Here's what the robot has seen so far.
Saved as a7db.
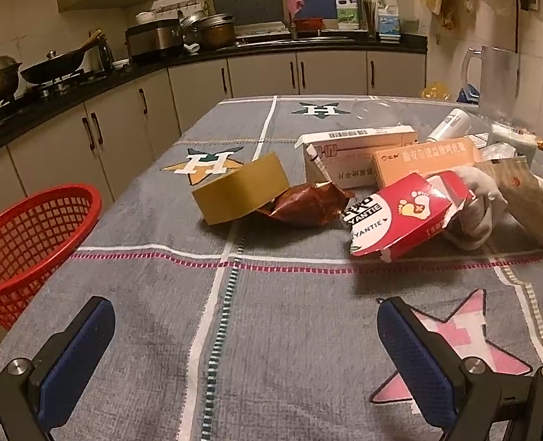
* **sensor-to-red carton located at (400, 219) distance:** 18 centimeters
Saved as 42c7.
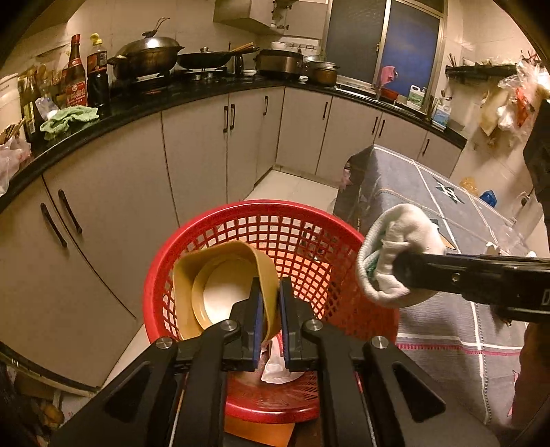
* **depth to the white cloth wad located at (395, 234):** 10 centimeters
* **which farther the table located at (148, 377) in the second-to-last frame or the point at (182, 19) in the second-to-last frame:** the point at (182, 19) in the second-to-last frame
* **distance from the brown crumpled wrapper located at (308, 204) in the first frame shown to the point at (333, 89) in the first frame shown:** 147 centimeters
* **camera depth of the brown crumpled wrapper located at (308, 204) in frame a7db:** 23 centimeters
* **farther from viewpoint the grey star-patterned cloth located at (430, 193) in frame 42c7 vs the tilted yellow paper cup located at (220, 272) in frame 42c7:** the grey star-patterned cloth
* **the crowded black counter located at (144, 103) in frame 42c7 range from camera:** 42 centimeters
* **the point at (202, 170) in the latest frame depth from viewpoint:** 83 centimeters
